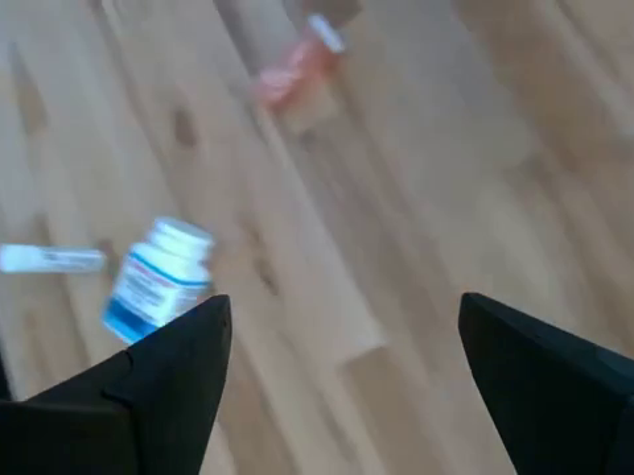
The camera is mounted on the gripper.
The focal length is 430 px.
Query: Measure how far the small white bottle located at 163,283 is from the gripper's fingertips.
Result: 19.5cm, roughly.
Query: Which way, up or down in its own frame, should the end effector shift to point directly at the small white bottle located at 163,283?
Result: You'd move down.
